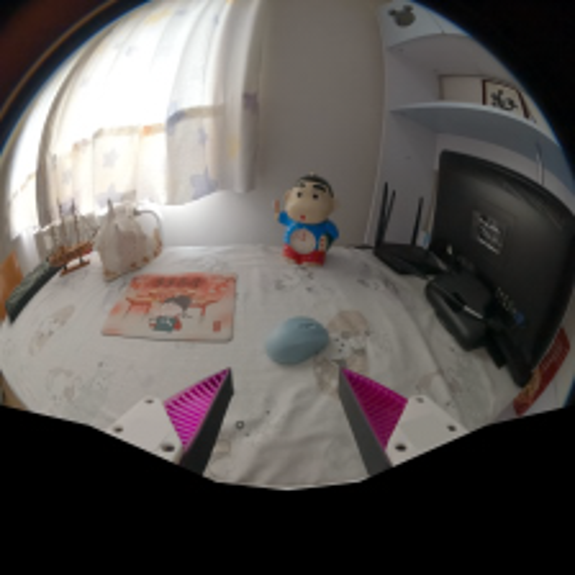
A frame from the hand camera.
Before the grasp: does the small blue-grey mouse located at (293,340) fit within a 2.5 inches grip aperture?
no
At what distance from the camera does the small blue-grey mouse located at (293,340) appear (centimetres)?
approx. 31 centimetres
